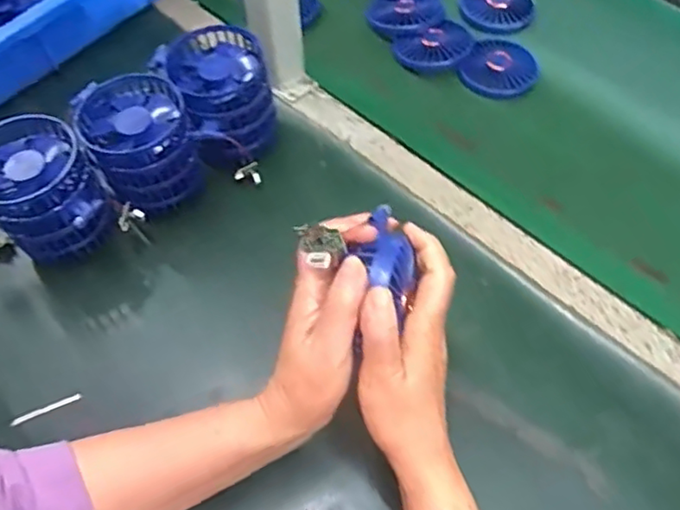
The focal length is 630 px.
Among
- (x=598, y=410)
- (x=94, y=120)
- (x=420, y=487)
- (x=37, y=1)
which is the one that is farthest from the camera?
(x=37, y=1)

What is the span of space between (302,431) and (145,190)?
0.884 ft

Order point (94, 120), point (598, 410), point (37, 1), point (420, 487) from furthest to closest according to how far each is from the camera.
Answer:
point (37, 1), point (94, 120), point (598, 410), point (420, 487)

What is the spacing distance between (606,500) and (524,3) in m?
0.538

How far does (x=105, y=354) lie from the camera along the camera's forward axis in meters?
0.611

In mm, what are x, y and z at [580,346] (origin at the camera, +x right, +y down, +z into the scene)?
(196, 74, 508)

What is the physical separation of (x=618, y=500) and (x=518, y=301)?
6.49 inches

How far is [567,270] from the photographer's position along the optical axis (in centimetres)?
54.3

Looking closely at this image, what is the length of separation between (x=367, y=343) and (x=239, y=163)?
0.907 feet

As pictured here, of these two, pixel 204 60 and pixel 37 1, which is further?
pixel 37 1

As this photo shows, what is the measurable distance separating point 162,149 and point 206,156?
0.042 metres

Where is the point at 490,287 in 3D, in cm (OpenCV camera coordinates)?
(12.7, 2.7, 52.6)

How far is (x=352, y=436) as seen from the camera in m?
0.470

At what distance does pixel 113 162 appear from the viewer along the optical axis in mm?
529

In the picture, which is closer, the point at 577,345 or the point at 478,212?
the point at 577,345

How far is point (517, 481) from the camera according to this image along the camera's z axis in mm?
481

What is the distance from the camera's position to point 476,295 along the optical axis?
0.525 metres

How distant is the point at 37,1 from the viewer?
2.080ft

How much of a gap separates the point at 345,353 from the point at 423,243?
9.1 cm

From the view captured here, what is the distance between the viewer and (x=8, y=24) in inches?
23.82

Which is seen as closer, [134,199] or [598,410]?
[598,410]

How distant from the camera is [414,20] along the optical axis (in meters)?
0.715

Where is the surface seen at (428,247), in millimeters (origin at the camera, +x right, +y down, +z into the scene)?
(57, -5, 405)
